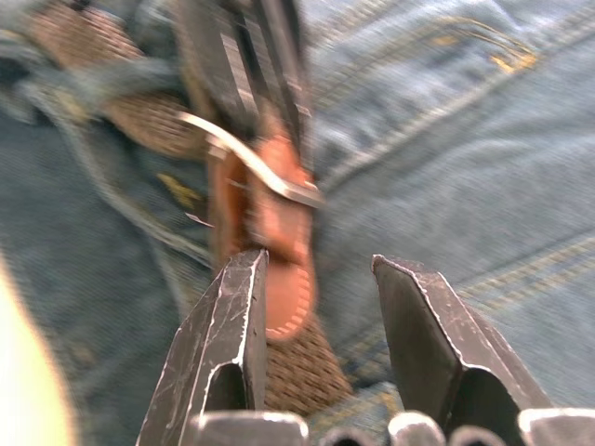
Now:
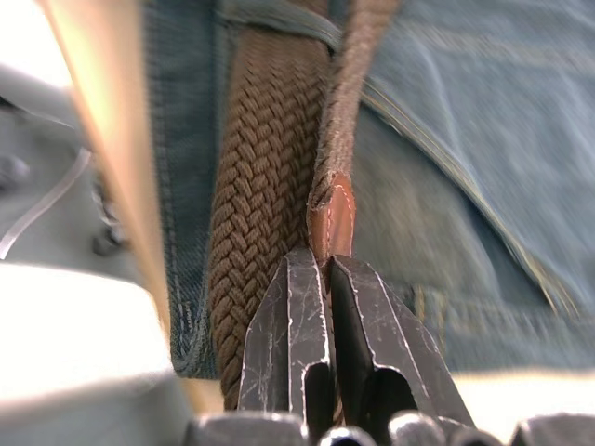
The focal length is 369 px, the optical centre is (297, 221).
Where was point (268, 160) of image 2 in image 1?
moved
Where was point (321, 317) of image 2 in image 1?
on the gripper
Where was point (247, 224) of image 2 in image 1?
moved
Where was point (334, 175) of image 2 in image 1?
moved
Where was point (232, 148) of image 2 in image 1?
moved
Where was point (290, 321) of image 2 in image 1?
on the gripper
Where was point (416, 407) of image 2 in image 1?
on the gripper
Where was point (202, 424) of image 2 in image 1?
on the gripper
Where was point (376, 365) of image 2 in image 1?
on the gripper
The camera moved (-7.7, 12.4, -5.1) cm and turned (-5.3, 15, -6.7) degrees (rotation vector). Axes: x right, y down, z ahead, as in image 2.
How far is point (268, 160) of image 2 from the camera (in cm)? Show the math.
Match in image 1: it moved, so can't triangulate
Depth by eye ≈ 11.0 cm
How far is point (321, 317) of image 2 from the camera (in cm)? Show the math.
Match in image 1: it moves with the camera, so can't triangulate
Depth by eye ≈ 6.5 cm
